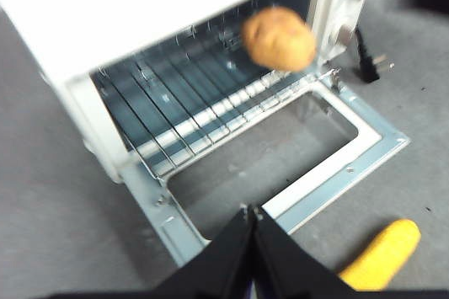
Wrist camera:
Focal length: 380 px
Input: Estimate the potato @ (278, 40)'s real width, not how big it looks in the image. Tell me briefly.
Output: The potato @ (278, 40): about 6.7cm.
